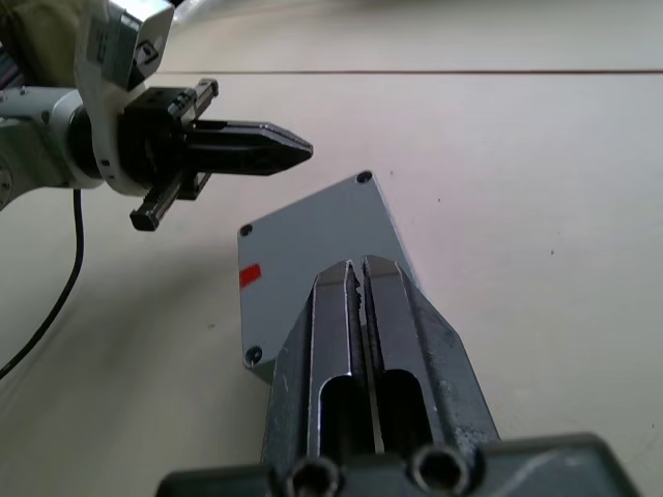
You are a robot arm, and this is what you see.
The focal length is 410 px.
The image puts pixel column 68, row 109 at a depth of 22.1 centimetres.
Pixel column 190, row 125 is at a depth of 22.0 centimetres.
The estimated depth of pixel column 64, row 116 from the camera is 21.9 centimetres.
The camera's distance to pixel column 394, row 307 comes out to 7.4 centimetres.
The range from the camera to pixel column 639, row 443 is 13.8 centimetres.
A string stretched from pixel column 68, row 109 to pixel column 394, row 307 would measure 23.1 centimetres.
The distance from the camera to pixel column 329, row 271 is 8.9 centimetres.
